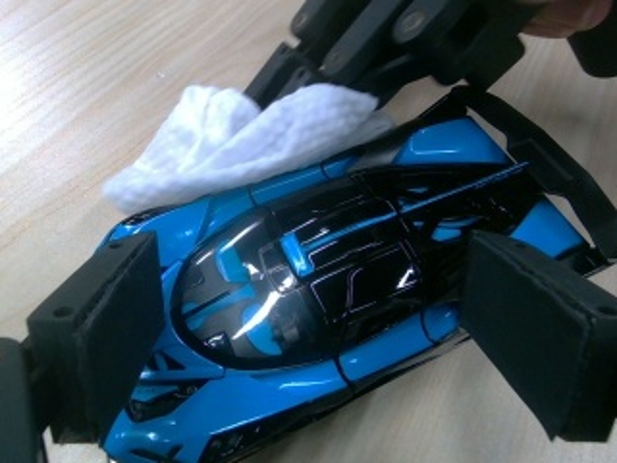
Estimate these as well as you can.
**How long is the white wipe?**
approx. 6.6 centimetres

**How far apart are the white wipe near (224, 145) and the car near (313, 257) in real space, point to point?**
approx. 3.9 centimetres

